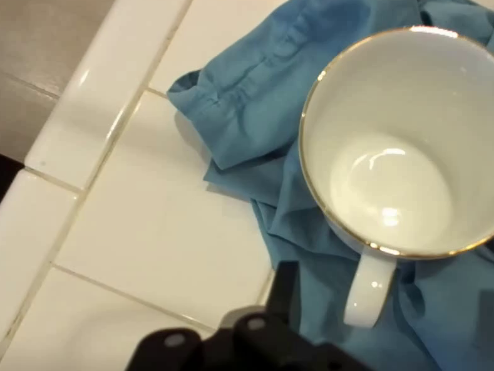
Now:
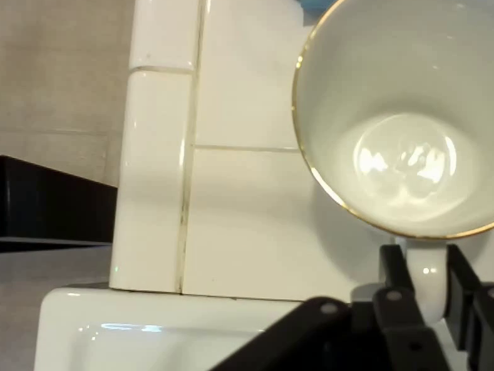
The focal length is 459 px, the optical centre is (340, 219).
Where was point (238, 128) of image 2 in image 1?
[103, 262]
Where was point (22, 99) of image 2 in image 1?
out of view
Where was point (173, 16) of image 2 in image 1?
[84, 134]
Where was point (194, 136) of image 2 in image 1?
[56, 254]
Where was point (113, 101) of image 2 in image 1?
hidden
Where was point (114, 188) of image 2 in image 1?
hidden
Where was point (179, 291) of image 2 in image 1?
out of view
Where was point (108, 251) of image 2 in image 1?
hidden
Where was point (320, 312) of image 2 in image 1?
on the gripper
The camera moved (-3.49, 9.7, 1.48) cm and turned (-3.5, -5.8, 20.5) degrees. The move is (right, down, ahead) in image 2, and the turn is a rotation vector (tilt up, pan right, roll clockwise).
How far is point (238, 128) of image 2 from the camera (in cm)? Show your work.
In image 1: (103, 262)
Lens distortion: small
With the camera's turn undone = (103, 262) rotated by (3.5, 5.8, -20.5) degrees = (183, 301)
Parallax in y = 301 - 128 = 173 px
Pixels from centre = 301 - 219 = 82 px
Depth = (focal length * move down - pixels from centre * move ahead) / parallax = (459 * 9.7 - 82 * 1.48) / 173 = (4452.3 - 121.36) / 173 = 4330.94 / 173 = 25.0 cm
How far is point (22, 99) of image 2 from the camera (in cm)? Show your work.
In image 1: out of view, so can't triangulate
Depth ~ 124.6 cm
